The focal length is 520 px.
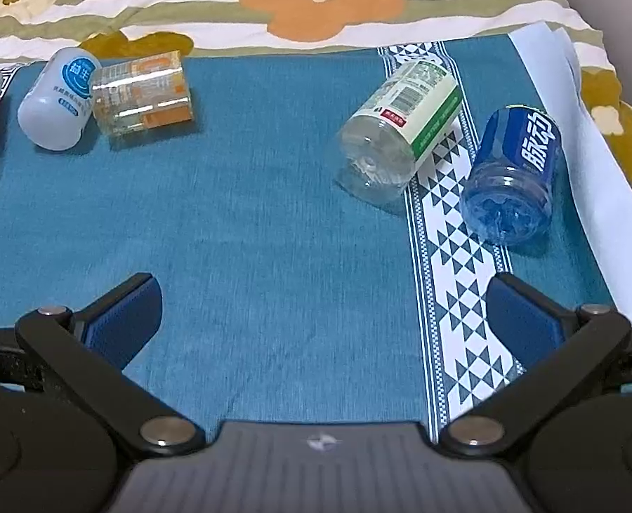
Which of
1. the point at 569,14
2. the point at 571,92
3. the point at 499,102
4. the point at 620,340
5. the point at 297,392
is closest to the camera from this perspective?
the point at 620,340

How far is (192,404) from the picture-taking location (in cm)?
29.7

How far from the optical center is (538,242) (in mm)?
347

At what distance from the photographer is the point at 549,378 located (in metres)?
0.072

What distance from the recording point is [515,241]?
13.31 inches

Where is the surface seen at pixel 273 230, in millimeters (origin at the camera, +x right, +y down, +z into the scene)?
(-29, -18, 360)

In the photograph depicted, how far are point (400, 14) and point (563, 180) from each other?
536mm

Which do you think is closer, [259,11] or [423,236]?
[423,236]

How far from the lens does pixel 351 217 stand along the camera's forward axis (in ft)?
1.197

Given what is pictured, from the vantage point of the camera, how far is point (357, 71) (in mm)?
446

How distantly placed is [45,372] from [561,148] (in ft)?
1.154

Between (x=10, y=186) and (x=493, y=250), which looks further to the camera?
(x=10, y=186)

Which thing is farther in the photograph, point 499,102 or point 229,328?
point 499,102

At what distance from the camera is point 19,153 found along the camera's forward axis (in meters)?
0.397

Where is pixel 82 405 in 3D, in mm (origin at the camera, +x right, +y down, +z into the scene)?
(-33, 23, 68)

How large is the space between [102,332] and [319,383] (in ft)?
0.701

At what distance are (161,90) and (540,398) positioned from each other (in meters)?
0.365

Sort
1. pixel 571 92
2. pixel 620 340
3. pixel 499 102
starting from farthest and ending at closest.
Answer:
pixel 499 102 → pixel 571 92 → pixel 620 340

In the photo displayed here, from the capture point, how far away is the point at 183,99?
37.7 centimetres

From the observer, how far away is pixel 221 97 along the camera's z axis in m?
0.428

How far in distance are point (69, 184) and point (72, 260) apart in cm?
7.1

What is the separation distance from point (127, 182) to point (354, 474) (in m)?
0.367

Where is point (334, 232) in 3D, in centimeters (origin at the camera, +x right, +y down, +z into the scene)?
(1.3, -1.6, 35.9)
